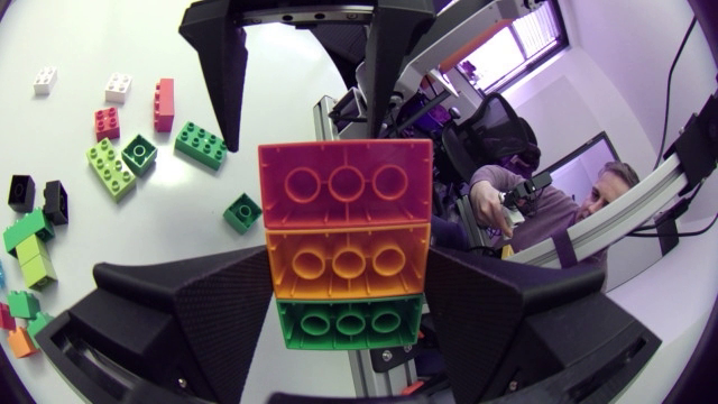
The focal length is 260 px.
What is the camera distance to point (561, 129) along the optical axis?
245.6 centimetres

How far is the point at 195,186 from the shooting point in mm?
247

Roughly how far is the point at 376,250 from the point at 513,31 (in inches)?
143.97

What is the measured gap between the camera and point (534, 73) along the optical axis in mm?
2678

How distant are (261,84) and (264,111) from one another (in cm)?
6.5

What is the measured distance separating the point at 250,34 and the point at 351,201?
0.513m

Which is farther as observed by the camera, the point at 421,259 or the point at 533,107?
the point at 533,107

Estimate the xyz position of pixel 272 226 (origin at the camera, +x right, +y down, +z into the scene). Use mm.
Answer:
(-30, 18, 99)

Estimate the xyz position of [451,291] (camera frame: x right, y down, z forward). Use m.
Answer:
(0.037, 0.038, 0.079)

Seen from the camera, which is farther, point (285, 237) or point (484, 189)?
point (484, 189)

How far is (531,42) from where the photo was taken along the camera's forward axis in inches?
95.35

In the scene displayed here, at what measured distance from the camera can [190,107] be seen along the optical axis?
283mm

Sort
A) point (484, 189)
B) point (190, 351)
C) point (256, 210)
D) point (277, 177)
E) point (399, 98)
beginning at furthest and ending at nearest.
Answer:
point (484, 189)
point (399, 98)
point (256, 210)
point (277, 177)
point (190, 351)

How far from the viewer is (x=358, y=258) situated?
10.3cm

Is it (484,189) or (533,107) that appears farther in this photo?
(533,107)

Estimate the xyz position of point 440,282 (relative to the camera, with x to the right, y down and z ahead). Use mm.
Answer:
(36, 38, 88)

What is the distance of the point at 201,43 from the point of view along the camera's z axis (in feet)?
0.344

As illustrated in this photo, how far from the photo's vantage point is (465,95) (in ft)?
9.641

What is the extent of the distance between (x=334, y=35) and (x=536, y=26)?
2.754 metres

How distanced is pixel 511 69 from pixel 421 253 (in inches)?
158.53

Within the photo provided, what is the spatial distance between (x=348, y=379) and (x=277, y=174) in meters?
0.285

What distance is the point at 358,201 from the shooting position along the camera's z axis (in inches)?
4.00

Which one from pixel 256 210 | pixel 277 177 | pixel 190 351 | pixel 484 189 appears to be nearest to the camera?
pixel 190 351
